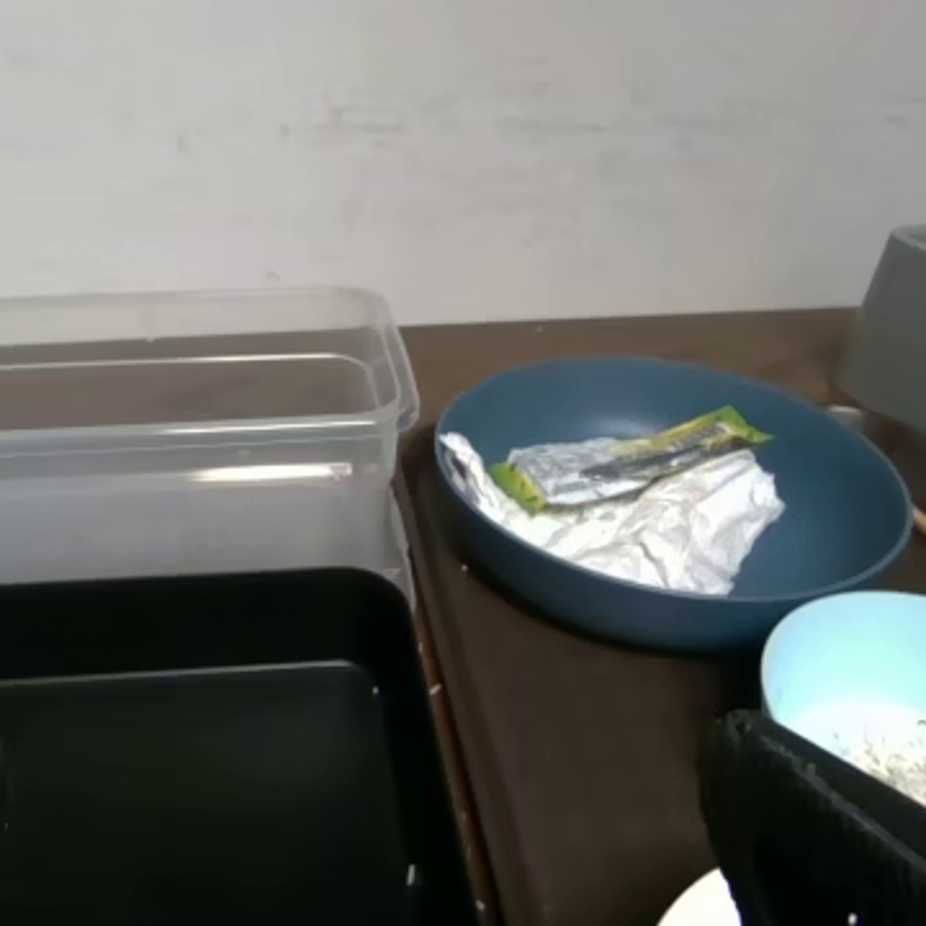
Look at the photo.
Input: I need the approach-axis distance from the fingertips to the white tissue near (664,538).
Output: About 23.8 centimetres.
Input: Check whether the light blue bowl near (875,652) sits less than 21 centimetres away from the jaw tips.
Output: No.
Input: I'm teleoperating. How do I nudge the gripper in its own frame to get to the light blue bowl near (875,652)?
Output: 19.0 centimetres to the right, 12.0 centimetres down, 16.8 centimetres forward.
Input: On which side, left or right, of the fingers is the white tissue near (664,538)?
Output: Right.
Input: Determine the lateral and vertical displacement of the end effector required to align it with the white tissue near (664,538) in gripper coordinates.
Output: 13.6 centimetres to the right, 11.5 centimetres down.
